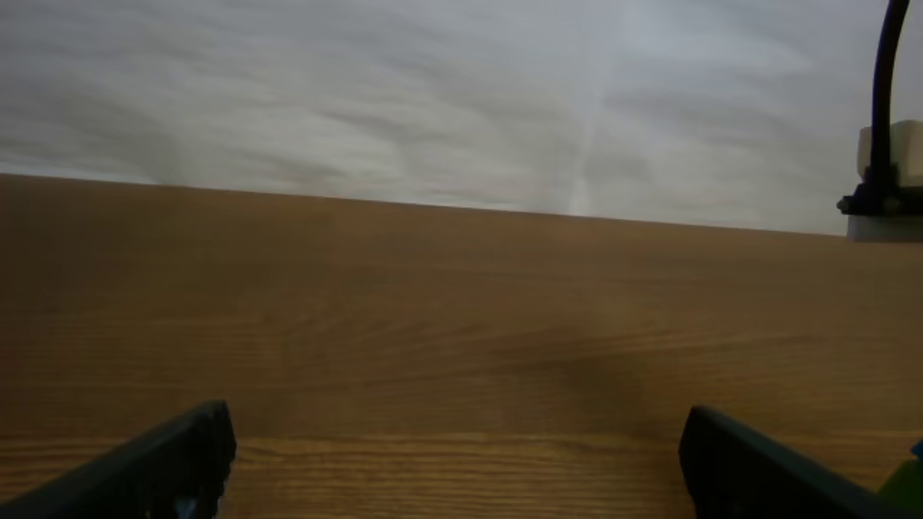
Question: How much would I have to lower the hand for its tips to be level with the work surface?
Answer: Around 18 centimeters

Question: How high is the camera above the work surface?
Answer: Around 25 centimeters

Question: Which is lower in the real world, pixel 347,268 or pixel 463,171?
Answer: Pixel 347,268

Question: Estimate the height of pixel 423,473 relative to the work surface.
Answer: Around 0 centimeters

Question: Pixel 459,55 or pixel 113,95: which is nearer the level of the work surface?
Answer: Pixel 113,95

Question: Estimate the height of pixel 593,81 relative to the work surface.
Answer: Around 18 centimeters

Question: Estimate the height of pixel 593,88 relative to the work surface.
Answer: Around 18 centimeters

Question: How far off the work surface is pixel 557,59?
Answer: Around 20 centimeters

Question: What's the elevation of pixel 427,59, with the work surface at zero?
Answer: Around 19 centimeters

